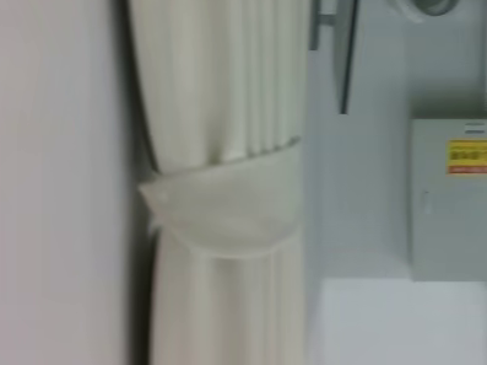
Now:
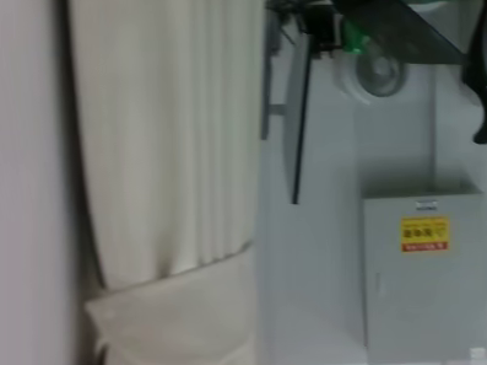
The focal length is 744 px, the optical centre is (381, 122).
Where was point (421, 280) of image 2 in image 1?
[467, 202]
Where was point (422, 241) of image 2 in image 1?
[469, 164]
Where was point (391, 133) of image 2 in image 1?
[442, 54]
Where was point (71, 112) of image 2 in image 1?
out of view
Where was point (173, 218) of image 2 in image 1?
[223, 105]
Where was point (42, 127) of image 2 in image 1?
[94, 6]
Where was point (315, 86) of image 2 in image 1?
[367, 4]
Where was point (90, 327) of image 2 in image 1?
[143, 210]
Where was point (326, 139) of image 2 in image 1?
[376, 58]
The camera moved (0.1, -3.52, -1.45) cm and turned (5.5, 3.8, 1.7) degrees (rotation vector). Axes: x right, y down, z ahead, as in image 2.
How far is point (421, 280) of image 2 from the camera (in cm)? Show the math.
In image 1: (467, 202)
Lens distortion: small
Without the rotation = (467, 202) rotated by (-5.5, -3.8, -1.7) degrees = (422, 273)
Shift in y = 273 − 280 = -7 px, too small to triangulate
Estimated depth ≈ 312.2 cm
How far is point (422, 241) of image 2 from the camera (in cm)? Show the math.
In image 1: (469, 164)
Lens distortion: small
Without the rotation = (469, 164) rotated by (-5.5, -3.8, -1.7) degrees = (422, 234)
Shift in y = 234 − 241 = -7 px, too small to triangulate
Estimated depth ≈ 309.4 cm
